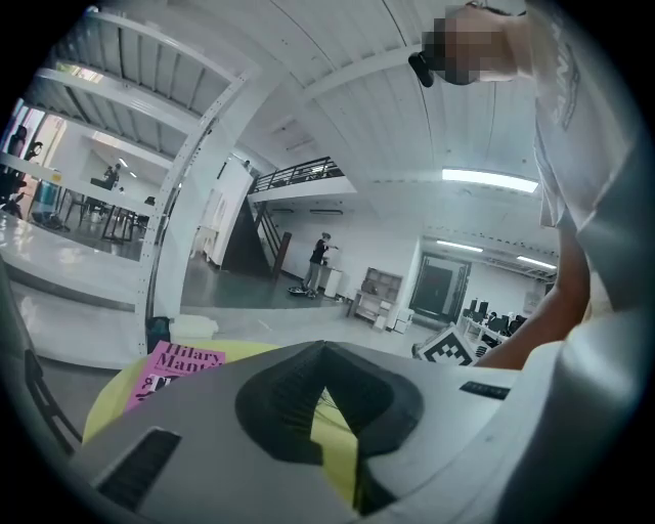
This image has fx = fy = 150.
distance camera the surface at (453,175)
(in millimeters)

1407

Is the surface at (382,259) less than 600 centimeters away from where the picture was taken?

yes

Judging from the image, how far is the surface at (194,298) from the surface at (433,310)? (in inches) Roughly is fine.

283

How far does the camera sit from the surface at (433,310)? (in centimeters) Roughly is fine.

538

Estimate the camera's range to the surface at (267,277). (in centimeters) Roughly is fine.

374

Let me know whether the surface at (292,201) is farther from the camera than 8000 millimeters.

no

